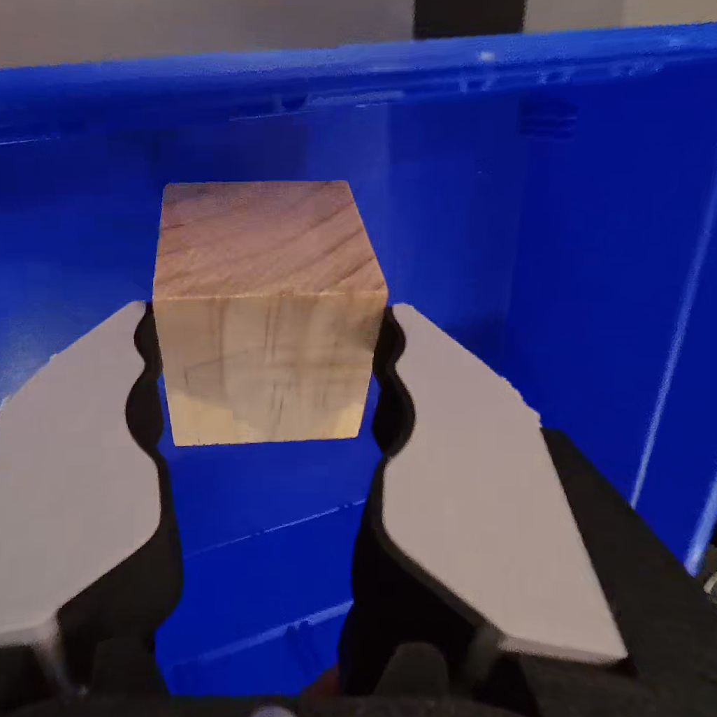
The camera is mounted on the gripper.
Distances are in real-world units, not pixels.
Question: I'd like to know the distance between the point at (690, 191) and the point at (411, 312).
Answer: 12.8 cm

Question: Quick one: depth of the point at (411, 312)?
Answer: 12.3 cm

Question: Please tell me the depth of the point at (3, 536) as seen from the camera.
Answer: 6.5 cm

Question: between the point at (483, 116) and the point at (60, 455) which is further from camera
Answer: The point at (483, 116)

